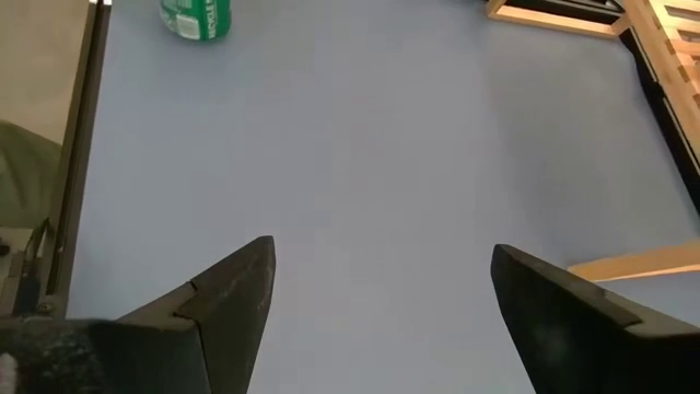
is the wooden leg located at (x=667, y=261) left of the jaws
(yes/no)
no
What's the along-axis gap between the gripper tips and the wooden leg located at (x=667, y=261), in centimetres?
Around 16.3cm forward.
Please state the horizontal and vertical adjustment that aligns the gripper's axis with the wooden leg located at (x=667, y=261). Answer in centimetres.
The gripper should go 25.4cm right and 9.7cm down.
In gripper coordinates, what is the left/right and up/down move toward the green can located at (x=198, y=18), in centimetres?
Move the gripper 15.2cm left and 9.7cm up.
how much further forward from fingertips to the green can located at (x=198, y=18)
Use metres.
0.260m forward.
